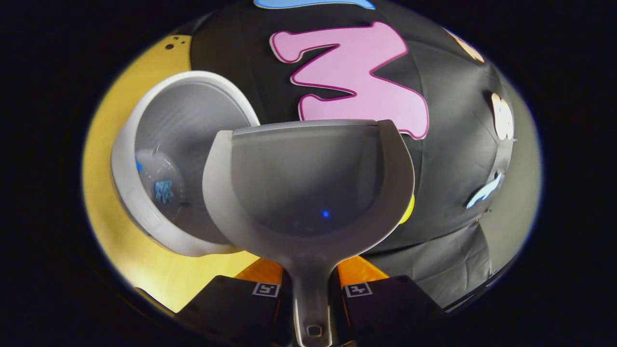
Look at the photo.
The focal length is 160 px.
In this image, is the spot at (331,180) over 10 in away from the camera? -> No
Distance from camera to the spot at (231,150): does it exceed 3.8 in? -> Yes
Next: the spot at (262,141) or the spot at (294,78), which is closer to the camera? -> The spot at (262,141)
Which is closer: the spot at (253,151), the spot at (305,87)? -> The spot at (253,151)
